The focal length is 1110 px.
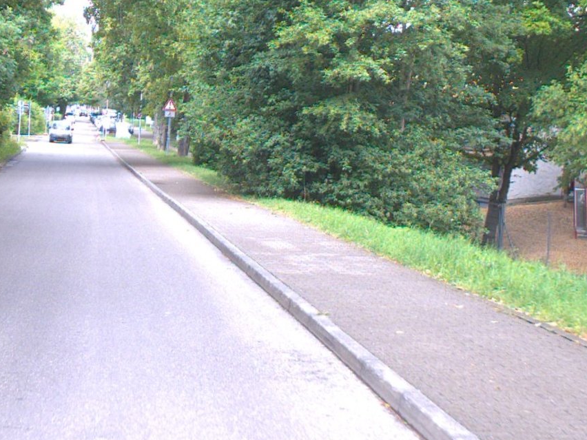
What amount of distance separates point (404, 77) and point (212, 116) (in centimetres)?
542

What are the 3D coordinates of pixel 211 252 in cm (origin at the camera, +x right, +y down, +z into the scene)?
(-118, 44, 1600)

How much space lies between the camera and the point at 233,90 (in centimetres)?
2946

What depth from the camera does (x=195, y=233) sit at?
19.2 meters

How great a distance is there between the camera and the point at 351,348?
8258 millimetres

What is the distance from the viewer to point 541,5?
109 ft

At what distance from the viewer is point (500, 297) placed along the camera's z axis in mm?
11264

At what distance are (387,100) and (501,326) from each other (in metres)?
18.5

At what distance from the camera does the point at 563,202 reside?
43.4m

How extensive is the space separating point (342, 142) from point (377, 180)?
5.37 ft

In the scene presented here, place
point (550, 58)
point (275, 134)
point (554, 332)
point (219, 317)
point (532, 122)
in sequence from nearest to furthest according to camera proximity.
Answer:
1. point (554, 332)
2. point (219, 317)
3. point (275, 134)
4. point (532, 122)
5. point (550, 58)

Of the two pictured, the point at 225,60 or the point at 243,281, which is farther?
the point at 225,60

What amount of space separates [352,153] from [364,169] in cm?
50

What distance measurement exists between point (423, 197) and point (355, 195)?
1.83 m

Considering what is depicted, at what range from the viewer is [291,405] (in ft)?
22.4

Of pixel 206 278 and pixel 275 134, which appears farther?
pixel 275 134

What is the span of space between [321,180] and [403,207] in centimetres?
220

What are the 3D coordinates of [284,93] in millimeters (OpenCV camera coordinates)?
(-238, -3050, 28144)

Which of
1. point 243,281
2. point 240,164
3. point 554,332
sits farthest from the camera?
point 240,164

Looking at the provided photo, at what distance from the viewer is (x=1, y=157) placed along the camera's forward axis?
4874 cm

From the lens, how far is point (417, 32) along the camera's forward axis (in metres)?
28.8

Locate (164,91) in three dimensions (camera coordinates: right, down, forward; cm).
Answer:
(-665, -630, 5711)

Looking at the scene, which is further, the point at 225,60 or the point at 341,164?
the point at 225,60
